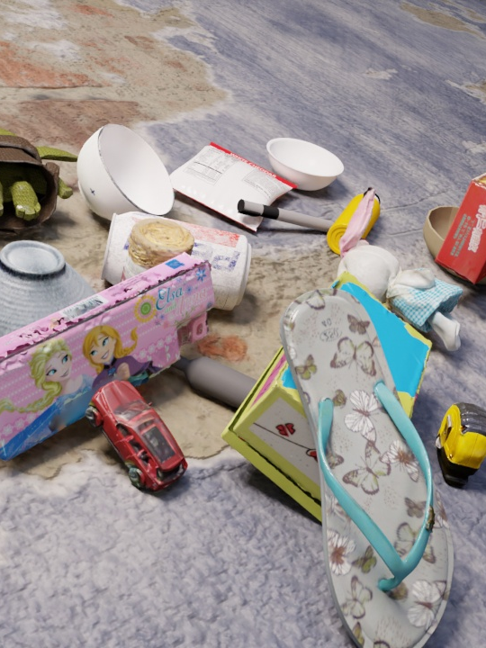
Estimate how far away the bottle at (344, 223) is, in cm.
107.3
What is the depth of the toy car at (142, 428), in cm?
62.8
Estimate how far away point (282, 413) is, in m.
0.676
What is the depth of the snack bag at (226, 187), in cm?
104.8
